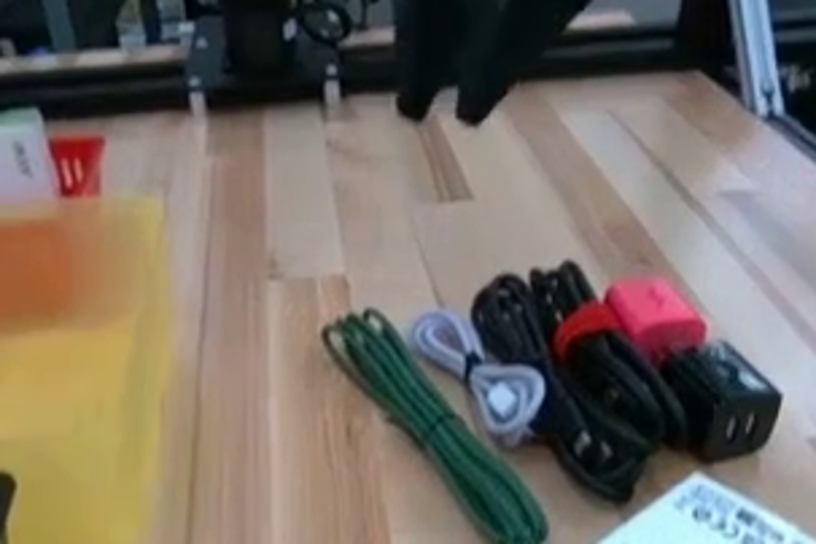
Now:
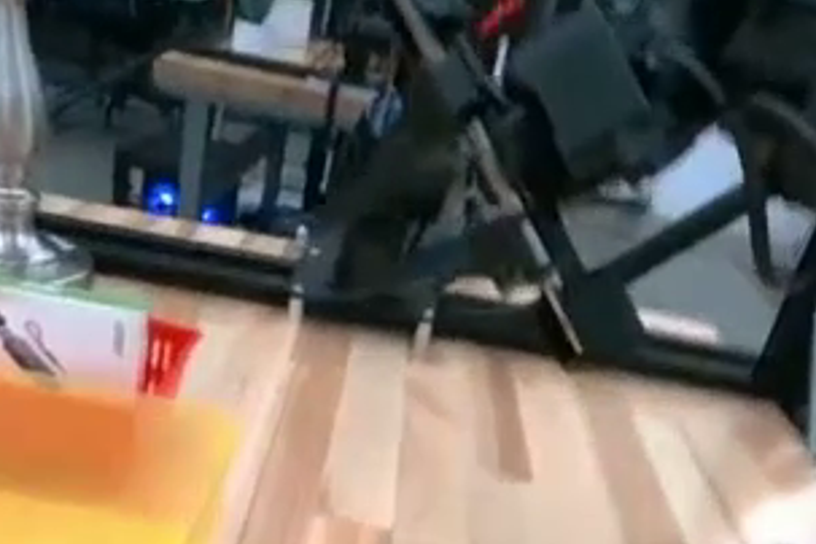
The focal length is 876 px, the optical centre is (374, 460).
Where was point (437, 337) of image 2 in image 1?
[346, 93]
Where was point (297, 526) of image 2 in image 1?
[254, 294]
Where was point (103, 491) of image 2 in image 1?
[57, 311]
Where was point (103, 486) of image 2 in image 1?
[55, 305]
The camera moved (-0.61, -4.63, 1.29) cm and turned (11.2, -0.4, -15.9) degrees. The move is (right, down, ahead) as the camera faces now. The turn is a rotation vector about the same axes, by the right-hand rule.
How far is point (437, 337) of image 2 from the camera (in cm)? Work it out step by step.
Match in image 1: (346, 93)
Lens distortion: small
Without the rotation = (346, 93) rotated by (-11.2, 0.4, 15.9) degrees = (426, 286)
Shift in y = 286 - 337 = -51 px
Pixels from centre = 286 - 460 = -174 px
Depth = (focal length * move down - pixels from centre * move ahead) / shift = (876 * (-4.63) - (-174) * 1.29) / (-51) = (-4055.88 - (-224.46)) / (-51) = -3831.42 / (-51) = 75.1 cm
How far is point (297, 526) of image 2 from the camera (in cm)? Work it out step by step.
Match in image 1: (254, 294)
Lens distortion: small
Without the rotation = (254, 294) rotated by (-11.2, 0.4, 15.9) degrees = (288, 440)
Shift in y = 440 - 526 = -86 px
Pixels from centre = 440 - 460 = -20 px
Depth = (focal length * move down - pixels from centre * move ahead) / shift = (876 * (-4.63) - (-20) * 1.29) / (-86) = (-4055.88 - (-25.8)) / (-86) = -4030.08 / (-86) = 46.9 cm
